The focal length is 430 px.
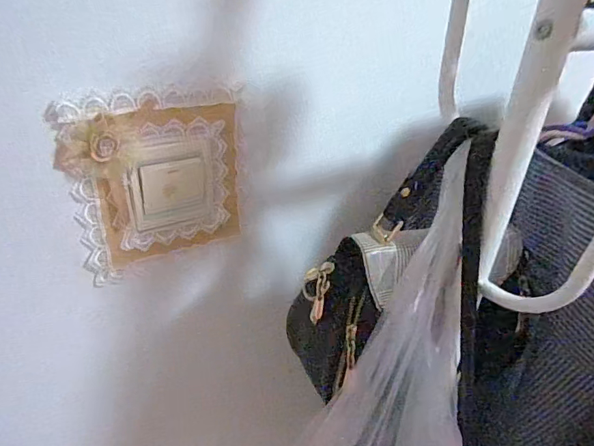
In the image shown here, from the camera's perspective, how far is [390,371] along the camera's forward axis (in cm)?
37.1

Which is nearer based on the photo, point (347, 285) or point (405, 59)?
point (347, 285)

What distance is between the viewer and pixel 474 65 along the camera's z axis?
1.495 ft

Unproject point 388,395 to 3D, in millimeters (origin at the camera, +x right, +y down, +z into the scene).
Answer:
(80, 152, 373)

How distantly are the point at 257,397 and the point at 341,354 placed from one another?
43.5 cm

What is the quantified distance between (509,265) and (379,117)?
0.215m

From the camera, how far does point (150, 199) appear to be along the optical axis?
1.416 feet

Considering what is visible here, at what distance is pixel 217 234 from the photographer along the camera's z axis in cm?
50.7

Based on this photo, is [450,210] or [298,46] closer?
[450,210]

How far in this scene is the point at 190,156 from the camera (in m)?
0.447

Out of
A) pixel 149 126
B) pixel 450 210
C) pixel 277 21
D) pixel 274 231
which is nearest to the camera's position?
pixel 450 210

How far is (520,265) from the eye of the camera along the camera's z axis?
17.54 inches

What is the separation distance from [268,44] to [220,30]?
0.163 ft

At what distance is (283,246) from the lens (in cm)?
56.6

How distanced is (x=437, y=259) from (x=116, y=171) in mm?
295

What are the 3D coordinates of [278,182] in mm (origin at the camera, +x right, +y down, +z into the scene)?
(-23, -46, 524)

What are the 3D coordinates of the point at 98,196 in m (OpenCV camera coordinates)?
(-0.186, -0.024, 0.397)

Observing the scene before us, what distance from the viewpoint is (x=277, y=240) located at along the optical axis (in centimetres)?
55.7

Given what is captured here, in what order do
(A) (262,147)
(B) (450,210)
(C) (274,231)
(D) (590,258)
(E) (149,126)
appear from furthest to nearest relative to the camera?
(C) (274,231) > (A) (262,147) > (E) (149,126) > (B) (450,210) > (D) (590,258)

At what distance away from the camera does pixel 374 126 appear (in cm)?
52.8

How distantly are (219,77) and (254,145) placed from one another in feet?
0.261

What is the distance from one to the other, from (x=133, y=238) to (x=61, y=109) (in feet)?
0.448
